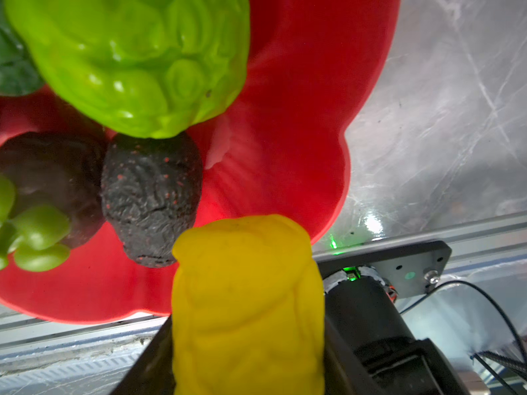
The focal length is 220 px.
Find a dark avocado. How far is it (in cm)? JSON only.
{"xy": [151, 197], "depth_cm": 9.9}
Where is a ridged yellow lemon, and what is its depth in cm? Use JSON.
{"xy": [246, 304], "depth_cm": 6.7}
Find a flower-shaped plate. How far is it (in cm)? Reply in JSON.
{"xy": [290, 138], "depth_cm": 12.2}
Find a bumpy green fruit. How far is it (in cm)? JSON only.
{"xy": [138, 62], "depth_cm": 5.8}
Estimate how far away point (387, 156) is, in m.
0.158
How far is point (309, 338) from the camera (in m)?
0.070
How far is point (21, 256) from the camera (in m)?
0.099
